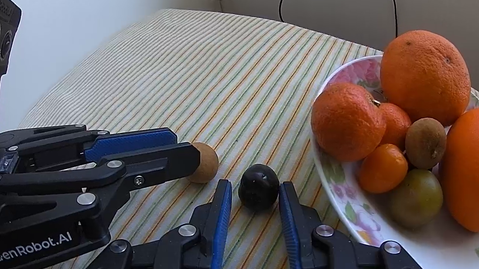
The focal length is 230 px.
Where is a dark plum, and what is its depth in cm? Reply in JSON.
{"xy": [259, 187], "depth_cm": 11.5}
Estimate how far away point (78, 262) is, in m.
0.100
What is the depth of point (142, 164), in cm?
9.5
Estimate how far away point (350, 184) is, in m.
0.107
